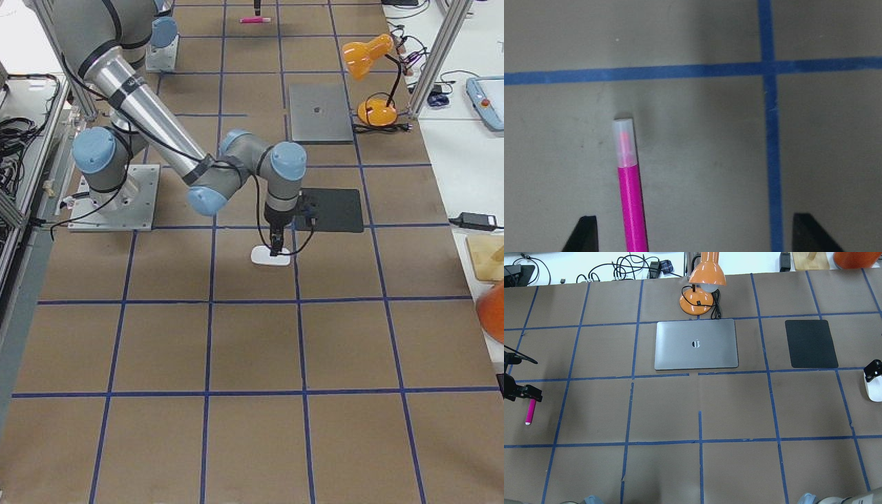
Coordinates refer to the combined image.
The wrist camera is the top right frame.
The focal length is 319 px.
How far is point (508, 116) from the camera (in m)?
0.246
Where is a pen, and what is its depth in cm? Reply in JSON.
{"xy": [632, 216], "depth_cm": 23.6}
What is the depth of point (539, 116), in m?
0.245
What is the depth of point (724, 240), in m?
0.243
